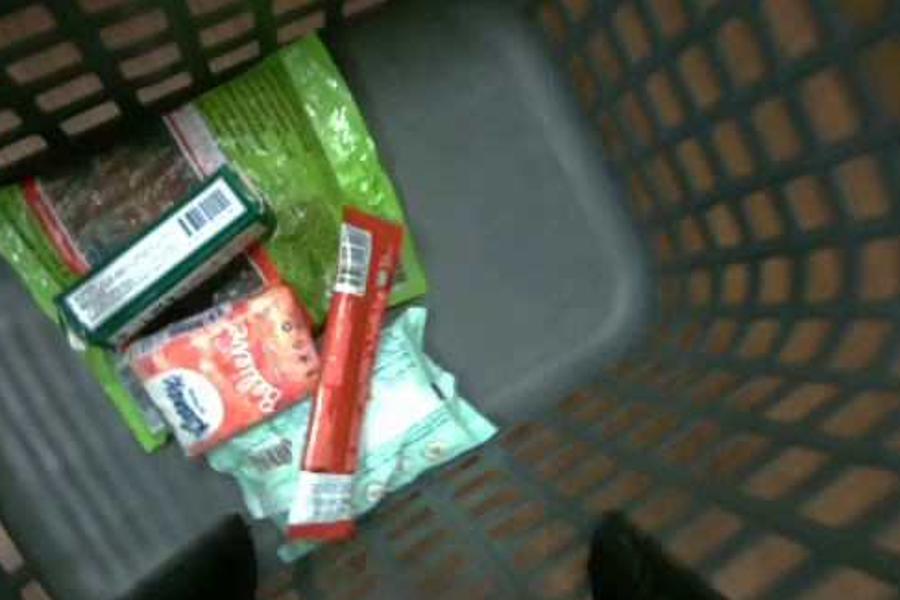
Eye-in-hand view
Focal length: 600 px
- If you numbered the mint-green soft packet located at [414, 432] and the red pouch from left to right, which would get number 1: the mint-green soft packet located at [414, 432] or the red pouch?
- the red pouch
- If you index the photo as a matrix with rows counted from the top, does the green packet located at [315, 137] sit in a later row than the mint-green soft packet located at [414, 432]?
- no
- Counting pixel rows from the top of the image, which of the red pouch or the green packet located at [315, 137] has the higher row index?
- the red pouch
- If you swept your gaze across the photo from one side edge to the other, which edge, left or right, should you start from to reach the red pouch as late as possible?
- right
- Turning the camera which way, right or left, would succeed in moving the slim dark-green box located at [165, 257] toward the centre of the frame?
- left
- If the image gets a direction arrow showing which way the green packet located at [315, 137] must move to reach the gripper, does it point right or left?
- right
